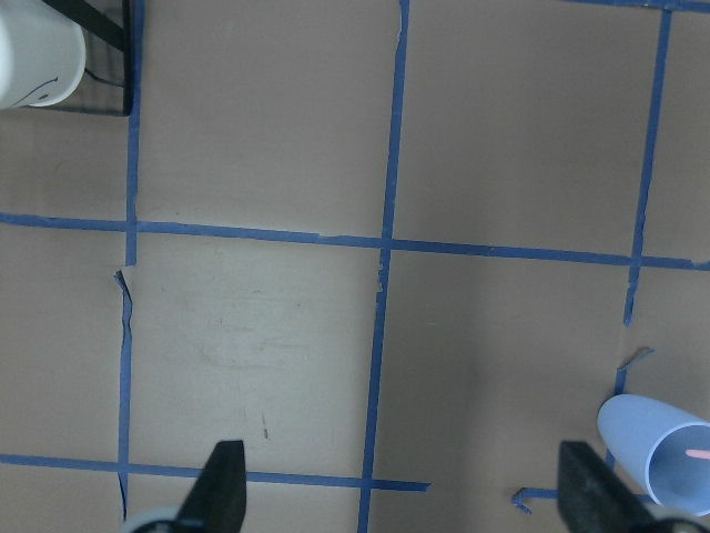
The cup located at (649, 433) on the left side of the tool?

no

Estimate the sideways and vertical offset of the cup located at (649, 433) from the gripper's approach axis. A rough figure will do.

23 cm to the right, then 11 cm down

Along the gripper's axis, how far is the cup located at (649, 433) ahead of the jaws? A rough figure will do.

25 cm

